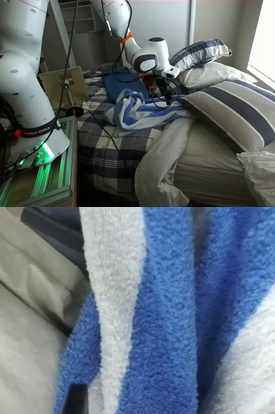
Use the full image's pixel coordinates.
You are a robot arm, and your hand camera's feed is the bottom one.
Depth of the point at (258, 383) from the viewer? 26 centimeters
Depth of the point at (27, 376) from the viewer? 26 centimeters
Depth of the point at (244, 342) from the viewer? 25 centimeters
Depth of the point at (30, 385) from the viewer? 26 centimeters
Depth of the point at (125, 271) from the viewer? 24 centimeters
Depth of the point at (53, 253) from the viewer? 28 centimeters
